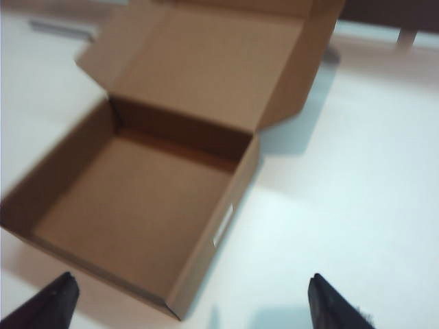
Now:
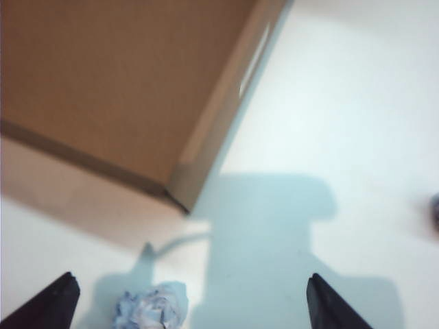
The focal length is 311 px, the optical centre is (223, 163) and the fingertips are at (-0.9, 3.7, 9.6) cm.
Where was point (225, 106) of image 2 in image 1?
[202, 254]
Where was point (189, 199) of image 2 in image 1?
[181, 309]
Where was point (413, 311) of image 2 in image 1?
out of view
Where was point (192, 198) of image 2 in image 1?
[183, 310]
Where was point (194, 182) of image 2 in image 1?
[183, 299]
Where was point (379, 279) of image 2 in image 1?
out of view
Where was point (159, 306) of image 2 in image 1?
out of view
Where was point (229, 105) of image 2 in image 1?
[206, 252]
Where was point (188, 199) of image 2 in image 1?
[180, 309]
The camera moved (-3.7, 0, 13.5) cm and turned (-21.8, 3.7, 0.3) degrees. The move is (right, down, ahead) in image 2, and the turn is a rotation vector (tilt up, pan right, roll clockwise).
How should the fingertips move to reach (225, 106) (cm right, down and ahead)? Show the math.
Match in image 1: (202, 254)
Lens distortion: small
With the camera's turn undone = (202, 254) rotated by (21.8, -3.7, -0.3) degrees = (183, 133)
Shift in x = 183 - 225 = -42 px
Pixels from centre = 183 - 223 = -40 px
Depth = (focal length * move right - pixels from centre * move ahead) / shift = (311 * (-3.7) - (-40) * 13.5) / (-42) = (-1150.7 - (-540)) / (-42) = -610.7 / (-42) = 14.5 cm
Right of the camera = (x - centre x) * depth / focal length = (225 - 223) * 14.5 / 311 = 0.1 cm
Down from the camera = (y - centre y) * depth / focal length = (106 - 163) * 14.5 / 311 = -2.7 cm
From the fingertips = (right, down, depth) - fingertips = (0.1, -2.7, 14.5) - (-0.9, 3.7, 9.6) = (1.0, -6.4, 4.9) cm
Is that point where the fingertips would close? no
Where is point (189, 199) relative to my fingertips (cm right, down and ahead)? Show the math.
Match in image 1: (181, 309)
Lens distortion: small
With the camera's turn undone = (181, 309) rotated by (21.8, -3.7, -0.3) degrees = (165, 182)
Shift in x = 165 - 189 = -24 px
Pixels from centre = 165 - 223 = -58 px
Depth = (focal length * move right - pixels from centre * move ahead) / shift = (311 * (-3.7) - (-58) * 13.5) / (-24) = (-1150.7 - (-783)) / (-24) = -367.7 / (-24) = 15.3 cm
Right of the camera = (x - centre x) * depth / focal length = (189 - 223) * 15.3 / 311 = -1.7 cm
Down from the camera = (y - centre y) * depth / focal length = (199 - 163) * 15.3 / 311 = 1.8 cm
From the fingertips = (right, down, depth) - fingertips = (-1.7, 1.8, 15.3) - (-0.9, 3.7, 9.6) = (-0.8, -1.9, 5.7) cm
Is that point where the fingertips would close? no
